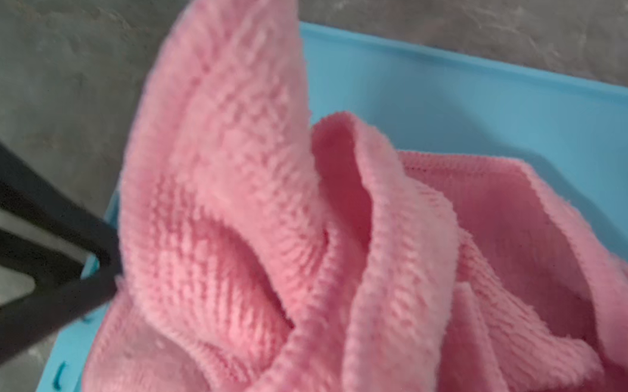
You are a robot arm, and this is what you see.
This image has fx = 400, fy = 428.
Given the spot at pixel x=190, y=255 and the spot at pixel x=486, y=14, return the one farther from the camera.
The spot at pixel x=486, y=14

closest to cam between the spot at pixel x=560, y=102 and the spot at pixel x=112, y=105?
The spot at pixel x=560, y=102

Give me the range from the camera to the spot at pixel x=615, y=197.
115 millimetres

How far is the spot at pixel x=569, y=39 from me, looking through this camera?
134 millimetres

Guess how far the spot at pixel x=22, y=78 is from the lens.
210 millimetres

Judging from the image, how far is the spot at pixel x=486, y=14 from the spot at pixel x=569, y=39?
30 millimetres

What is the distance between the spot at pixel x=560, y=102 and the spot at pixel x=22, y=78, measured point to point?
233 millimetres

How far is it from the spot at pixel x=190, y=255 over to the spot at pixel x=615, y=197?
123 millimetres

